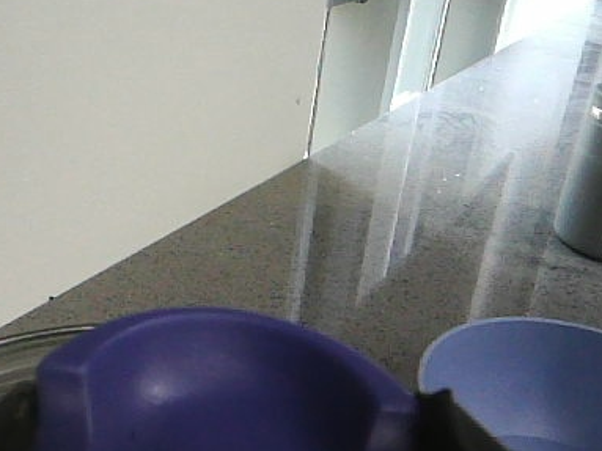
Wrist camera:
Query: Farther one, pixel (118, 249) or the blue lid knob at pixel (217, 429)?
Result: Pixel (118, 249) is more distant.
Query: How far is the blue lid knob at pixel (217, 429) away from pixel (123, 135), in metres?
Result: I get 0.397 metres.
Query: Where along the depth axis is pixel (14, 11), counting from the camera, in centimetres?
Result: It's roughly 37.8 centimetres from the lens.
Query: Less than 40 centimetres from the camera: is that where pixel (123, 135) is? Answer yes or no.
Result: no
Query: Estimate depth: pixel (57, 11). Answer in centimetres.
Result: Depth: 40.2 centimetres.
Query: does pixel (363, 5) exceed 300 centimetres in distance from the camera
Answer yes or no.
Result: no
